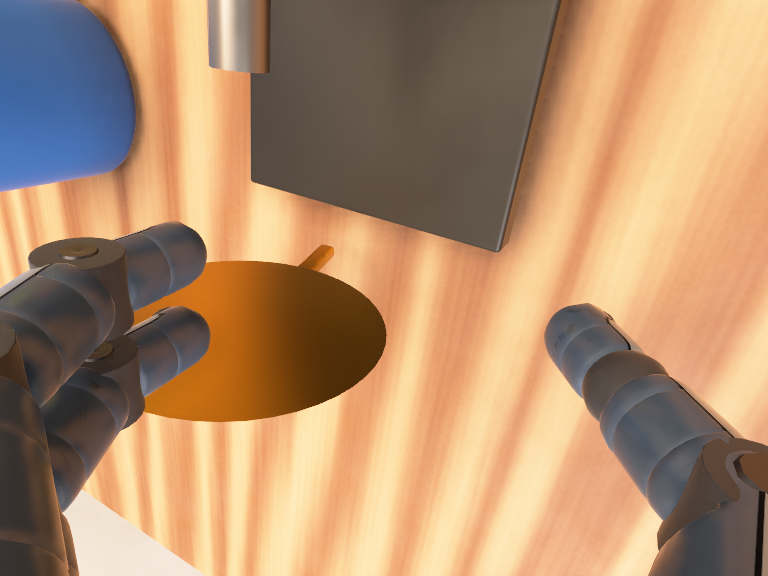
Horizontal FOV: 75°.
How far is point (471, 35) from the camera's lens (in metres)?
0.176

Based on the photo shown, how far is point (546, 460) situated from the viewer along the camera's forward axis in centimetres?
25.1

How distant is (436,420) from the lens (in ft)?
0.906

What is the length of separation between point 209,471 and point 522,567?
0.837ft

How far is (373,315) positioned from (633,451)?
4.25 inches

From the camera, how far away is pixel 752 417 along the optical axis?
0.199 meters

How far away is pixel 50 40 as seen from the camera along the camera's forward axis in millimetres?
253

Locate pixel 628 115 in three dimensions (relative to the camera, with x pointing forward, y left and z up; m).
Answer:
(0.182, -0.090, 0.063)

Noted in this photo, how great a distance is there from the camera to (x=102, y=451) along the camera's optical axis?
94mm

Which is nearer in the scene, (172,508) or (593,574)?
(593,574)

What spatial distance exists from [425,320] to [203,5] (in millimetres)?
196

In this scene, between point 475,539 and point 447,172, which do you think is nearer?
point 447,172

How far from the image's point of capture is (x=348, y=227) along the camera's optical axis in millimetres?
258

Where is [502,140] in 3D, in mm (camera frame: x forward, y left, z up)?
(184, -44, 55)

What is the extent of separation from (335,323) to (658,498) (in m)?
0.114

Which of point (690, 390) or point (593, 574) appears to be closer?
point (690, 390)

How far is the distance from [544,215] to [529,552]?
192 mm

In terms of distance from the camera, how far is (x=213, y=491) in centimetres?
41.6

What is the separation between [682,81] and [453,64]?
7.9cm

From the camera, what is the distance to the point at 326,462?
334mm

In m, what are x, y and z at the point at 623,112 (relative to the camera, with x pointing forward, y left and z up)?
(0.183, -0.088, 0.065)

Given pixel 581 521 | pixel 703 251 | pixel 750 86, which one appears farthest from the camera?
pixel 581 521

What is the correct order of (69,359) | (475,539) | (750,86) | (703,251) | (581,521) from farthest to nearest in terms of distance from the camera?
(475,539)
(581,521)
(703,251)
(750,86)
(69,359)
